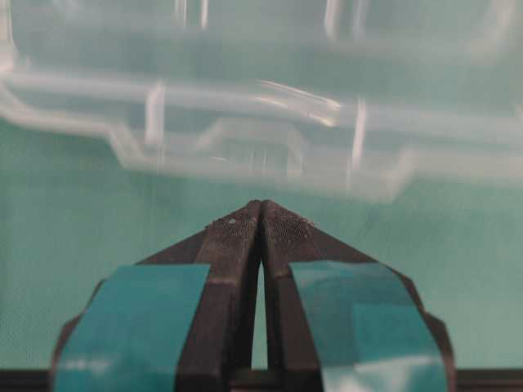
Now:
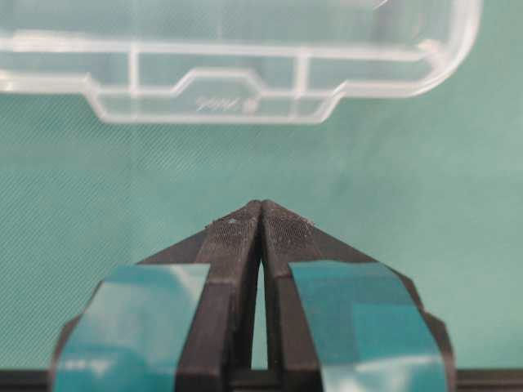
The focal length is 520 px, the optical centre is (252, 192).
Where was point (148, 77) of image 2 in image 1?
[173, 123]
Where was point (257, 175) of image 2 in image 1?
hidden
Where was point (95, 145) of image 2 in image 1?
[114, 186]
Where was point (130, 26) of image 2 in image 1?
[158, 70]
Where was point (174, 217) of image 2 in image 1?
hidden
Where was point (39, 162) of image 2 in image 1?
[57, 199]
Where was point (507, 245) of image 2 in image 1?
out of view
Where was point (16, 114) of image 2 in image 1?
[37, 152]
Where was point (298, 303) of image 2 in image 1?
on the gripper
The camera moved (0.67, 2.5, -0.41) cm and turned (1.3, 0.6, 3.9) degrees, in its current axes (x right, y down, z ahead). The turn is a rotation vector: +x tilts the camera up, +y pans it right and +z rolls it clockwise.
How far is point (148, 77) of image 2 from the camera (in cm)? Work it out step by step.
Match in image 1: (173, 123)
Lens distortion: small
With the camera's turn undone = (173, 123) rotated by (-1.3, -0.6, -3.9) degrees = (164, 141)
Shift in y = 141 - 77 = 64 px
Pixels from centre = 141 - 192 = -51 px
Depth = (focal length × move down - pixels from centre × move ahead) / shift = (520 × 2.5 - (-51) × (-0.41)) / 64 = (1300 - 20.91) / 64 = 1279.09 / 64 = 20.0 cm
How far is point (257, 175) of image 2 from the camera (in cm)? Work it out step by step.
Match in image 1: hidden, so can't triangulate
Depth by eye ≈ 22.2 cm
